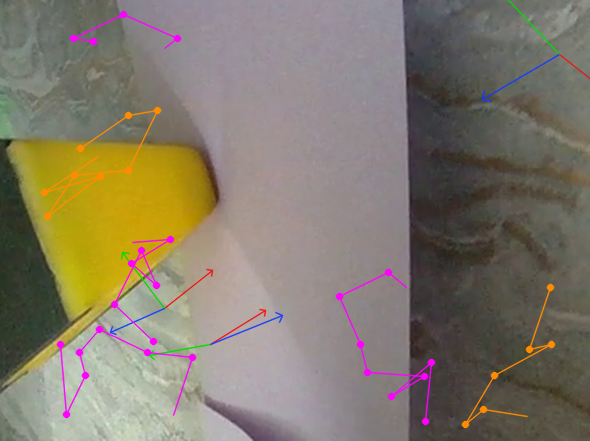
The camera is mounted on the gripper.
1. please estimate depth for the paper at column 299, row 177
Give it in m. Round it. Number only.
0.12
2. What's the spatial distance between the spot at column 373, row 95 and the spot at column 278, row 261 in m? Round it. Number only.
0.04
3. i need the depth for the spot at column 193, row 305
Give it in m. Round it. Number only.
0.16
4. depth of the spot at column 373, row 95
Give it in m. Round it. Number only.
0.10
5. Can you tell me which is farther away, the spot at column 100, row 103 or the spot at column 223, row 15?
spot at column 100, row 103
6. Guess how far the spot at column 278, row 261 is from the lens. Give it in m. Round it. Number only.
0.13
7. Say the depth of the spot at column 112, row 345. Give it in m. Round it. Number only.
0.22
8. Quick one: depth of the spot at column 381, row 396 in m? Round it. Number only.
0.11
